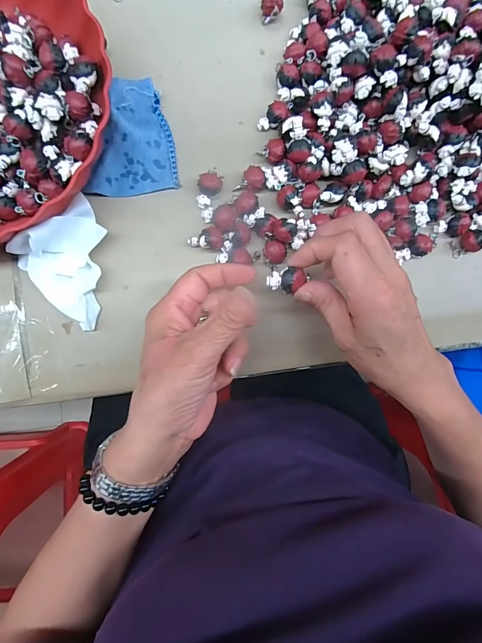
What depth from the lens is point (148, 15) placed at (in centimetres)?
30.7

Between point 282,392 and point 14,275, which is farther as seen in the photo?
point 282,392

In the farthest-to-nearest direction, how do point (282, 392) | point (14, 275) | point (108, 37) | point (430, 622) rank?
point (282, 392) → point (108, 37) → point (14, 275) → point (430, 622)

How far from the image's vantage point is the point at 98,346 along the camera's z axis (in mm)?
280

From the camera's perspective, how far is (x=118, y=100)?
290 mm

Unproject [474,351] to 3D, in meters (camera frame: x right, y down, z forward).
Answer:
(0.333, 0.043, 0.474)

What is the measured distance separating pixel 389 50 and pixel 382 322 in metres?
0.226

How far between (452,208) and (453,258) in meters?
0.046

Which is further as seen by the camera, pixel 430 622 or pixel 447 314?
pixel 447 314

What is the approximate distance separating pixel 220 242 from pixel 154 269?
6.1cm

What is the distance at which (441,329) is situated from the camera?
327 millimetres

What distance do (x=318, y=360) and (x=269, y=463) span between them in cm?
10.2

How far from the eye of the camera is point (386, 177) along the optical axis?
0.967 ft

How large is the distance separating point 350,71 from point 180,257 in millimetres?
208

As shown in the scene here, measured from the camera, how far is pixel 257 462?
29.6 cm

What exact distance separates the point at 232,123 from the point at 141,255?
14.8cm

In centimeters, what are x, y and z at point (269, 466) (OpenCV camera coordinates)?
(2.5, 12.9, 29.1)

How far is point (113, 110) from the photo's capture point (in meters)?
0.287

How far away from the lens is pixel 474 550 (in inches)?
8.09

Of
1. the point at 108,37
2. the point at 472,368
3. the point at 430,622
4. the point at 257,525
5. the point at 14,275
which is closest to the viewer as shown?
the point at 430,622

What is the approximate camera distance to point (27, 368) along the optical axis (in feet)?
0.893

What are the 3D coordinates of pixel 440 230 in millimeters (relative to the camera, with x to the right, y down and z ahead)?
(184, -84, 309)

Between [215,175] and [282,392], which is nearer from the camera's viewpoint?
[215,175]
